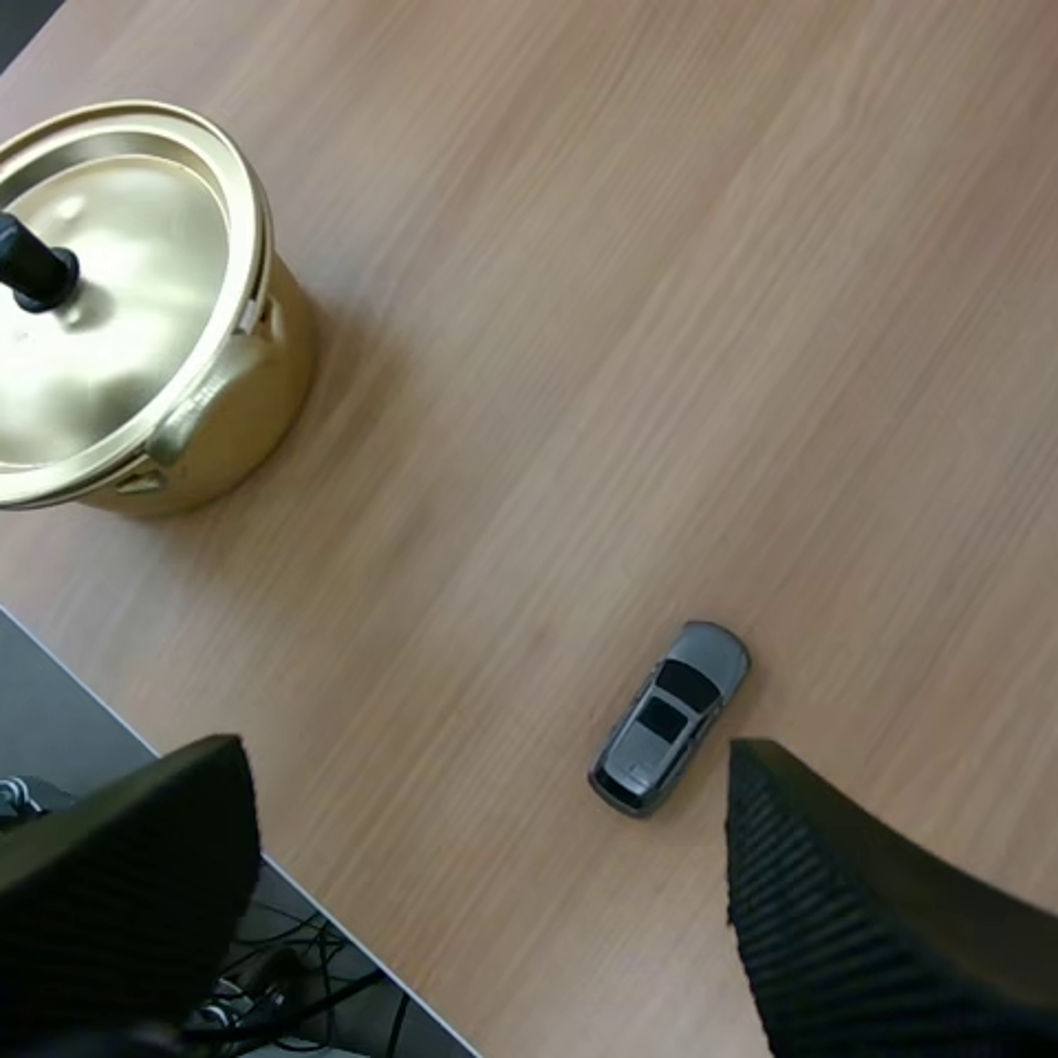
The car near (642, 759) is approximately 0.025 m in width.
End to end, the car near (642, 759) spans about 0.067 m.
The distance from the camera to the car near (642, 759) is 0.267 m.
